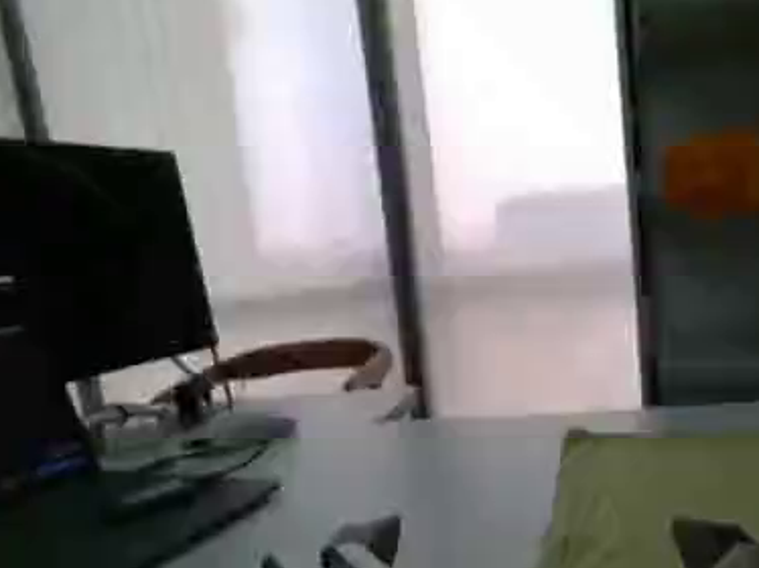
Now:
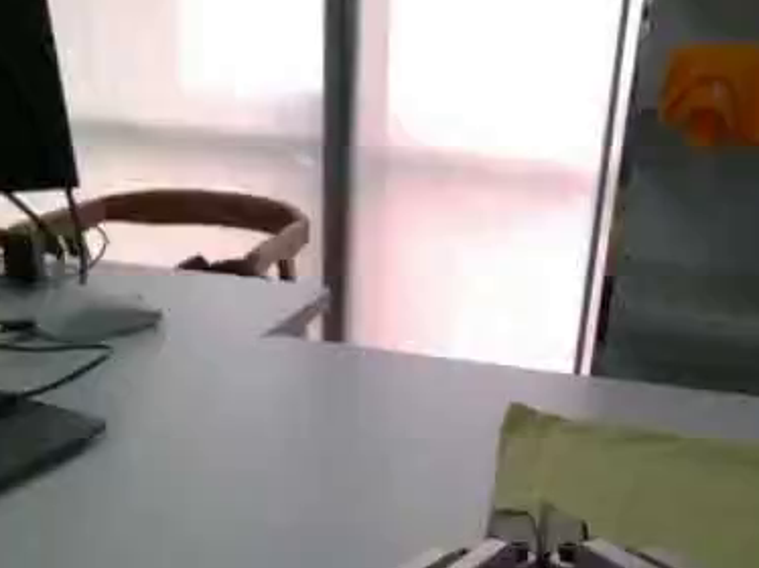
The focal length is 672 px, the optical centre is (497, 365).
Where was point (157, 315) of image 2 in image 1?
[293, 420]
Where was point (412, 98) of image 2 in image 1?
[462, 230]
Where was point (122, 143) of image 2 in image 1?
[232, 316]
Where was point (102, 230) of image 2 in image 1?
[225, 386]
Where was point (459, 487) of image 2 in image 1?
[534, 486]
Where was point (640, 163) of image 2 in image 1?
[662, 248]
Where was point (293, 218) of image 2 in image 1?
[375, 349]
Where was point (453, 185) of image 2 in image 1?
[509, 295]
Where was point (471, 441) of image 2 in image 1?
[541, 460]
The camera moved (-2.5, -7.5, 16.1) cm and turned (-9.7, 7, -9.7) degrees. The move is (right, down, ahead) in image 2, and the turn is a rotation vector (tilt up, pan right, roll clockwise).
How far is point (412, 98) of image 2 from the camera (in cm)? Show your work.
Match in image 1: (462, 230)
Lens distortion: small
Corrected for the turn = (462, 230) rotated by (9.7, -7, 9.7) degrees = (410, 93)
Shift in y = 93 − 98 = -5 px, too small to triangulate
Depth by eye ≈ 166.2 cm
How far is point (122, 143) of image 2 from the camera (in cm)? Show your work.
Match in image 1: (232, 316)
Lens distortion: small
Corrected for the turn = (232, 316) rotated by (9.7, -7, 9.7) degrees = (144, 137)
Shift in x = 144 − 122 = 22 px
Pixels from centre = 144 − 497 = -353 px
Depth = (focal length × move right − pixels from centre × move ahead) ÷ shift = (672 × (-2.5) − (-353) × 16.1) ÷ 22 = (-1680 − (-5683.3)) ÷ 22 = 4003.3 ÷ 22 = 182.0 cm
